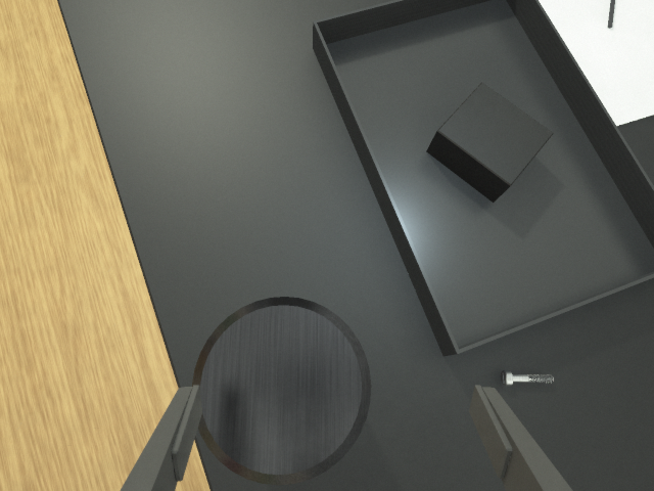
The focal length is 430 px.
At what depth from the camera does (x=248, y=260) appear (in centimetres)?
29.4

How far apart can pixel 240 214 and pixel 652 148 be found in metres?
0.317

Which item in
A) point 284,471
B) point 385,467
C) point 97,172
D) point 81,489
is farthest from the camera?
point 97,172

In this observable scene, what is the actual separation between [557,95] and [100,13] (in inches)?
14.59

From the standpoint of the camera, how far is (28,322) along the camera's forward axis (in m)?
1.055

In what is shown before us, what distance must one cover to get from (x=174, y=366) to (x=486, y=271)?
21.5 cm

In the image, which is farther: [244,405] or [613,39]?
[613,39]

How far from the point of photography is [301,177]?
12.37 inches

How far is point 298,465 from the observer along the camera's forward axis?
0.148m

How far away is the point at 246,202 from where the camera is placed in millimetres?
307

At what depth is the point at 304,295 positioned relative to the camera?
289 millimetres

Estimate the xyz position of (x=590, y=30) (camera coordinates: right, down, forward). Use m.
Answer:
(0.221, -0.181, 0.364)

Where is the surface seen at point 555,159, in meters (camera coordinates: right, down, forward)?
(0.171, -0.065, 0.324)

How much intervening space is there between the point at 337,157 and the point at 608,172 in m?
0.202

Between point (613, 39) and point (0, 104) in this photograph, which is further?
point (0, 104)

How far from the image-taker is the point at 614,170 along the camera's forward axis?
31.6cm

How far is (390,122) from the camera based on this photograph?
1.074ft
